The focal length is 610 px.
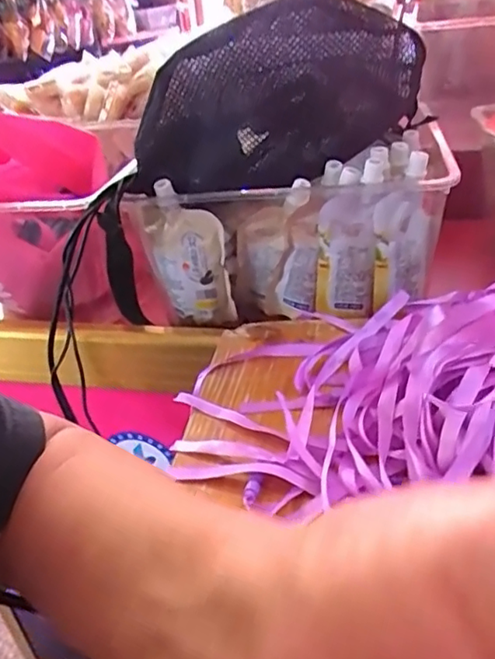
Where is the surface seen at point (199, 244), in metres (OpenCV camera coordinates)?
(-0.044, -0.077, 0.549)

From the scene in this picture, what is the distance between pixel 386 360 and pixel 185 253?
9.41 inches

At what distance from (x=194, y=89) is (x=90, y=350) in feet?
0.874

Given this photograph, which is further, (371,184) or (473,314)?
(371,184)

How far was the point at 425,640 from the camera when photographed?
0.098 metres

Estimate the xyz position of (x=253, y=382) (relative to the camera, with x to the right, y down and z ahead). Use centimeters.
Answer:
(0.5, 3.9, 44.8)

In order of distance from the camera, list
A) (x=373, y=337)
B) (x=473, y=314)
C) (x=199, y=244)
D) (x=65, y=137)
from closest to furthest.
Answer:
(x=473, y=314) < (x=373, y=337) < (x=199, y=244) < (x=65, y=137)

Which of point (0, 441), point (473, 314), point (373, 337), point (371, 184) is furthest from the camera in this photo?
point (371, 184)

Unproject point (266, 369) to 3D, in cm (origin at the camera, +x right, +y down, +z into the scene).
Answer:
(1.5, 3.0, 45.6)

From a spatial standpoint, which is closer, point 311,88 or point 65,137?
point 311,88

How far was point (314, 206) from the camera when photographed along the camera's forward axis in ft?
1.722

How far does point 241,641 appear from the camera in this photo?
133 millimetres

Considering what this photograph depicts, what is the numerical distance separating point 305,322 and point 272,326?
0.092ft

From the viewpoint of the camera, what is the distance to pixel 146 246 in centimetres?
57.7

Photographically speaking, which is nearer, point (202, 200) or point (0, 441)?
point (0, 441)

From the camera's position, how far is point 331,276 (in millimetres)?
542

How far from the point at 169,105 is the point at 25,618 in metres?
0.867

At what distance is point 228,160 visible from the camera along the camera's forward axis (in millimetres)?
575

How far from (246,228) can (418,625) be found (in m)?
0.478

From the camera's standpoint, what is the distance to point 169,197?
1.717 feet

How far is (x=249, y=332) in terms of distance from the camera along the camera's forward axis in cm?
50.7

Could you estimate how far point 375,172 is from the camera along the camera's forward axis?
1.654 ft

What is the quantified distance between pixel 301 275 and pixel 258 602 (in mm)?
440
